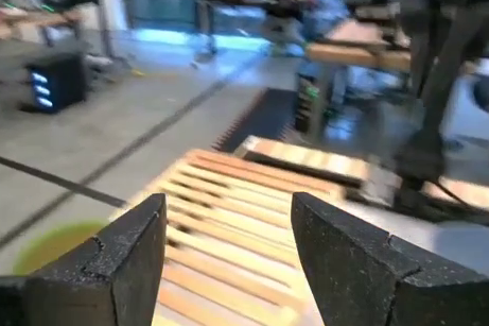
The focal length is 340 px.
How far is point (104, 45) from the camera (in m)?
4.57
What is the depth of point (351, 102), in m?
2.99
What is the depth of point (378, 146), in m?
2.50
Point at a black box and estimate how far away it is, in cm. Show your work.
Location: (56, 70)
Opposite edges: (32, 88), (85, 77)
Apparent size = √((85 − 32)² + (88 − 77)²) = 54 px
Actual size ≈ 51.8 cm
Distance = focal length × actual size / apparent size = 340 × 51.8 / 54 = 326.1 cm
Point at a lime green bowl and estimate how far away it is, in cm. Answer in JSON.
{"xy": [65, 237], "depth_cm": 37.0}
